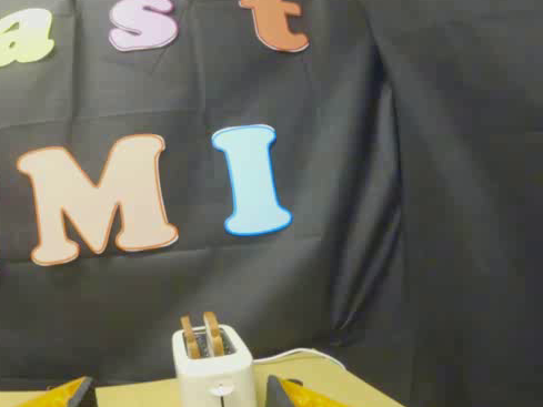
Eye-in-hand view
range to the point at (x=112, y=23)	0.85 meters
deeper object, the point at (x=144, y=10) vs the point at (x=20, y=206)	The point at (x=144, y=10)
the point at (x=471, y=322) depth	0.77 meters
the point at (x=126, y=9) range from camera	0.87 meters
more remote of the point at (x=238, y=105) and the point at (x=76, y=140)	The point at (x=238, y=105)
measured distance the point at (x=238, y=105) to the point at (x=144, y=10)	0.46 meters
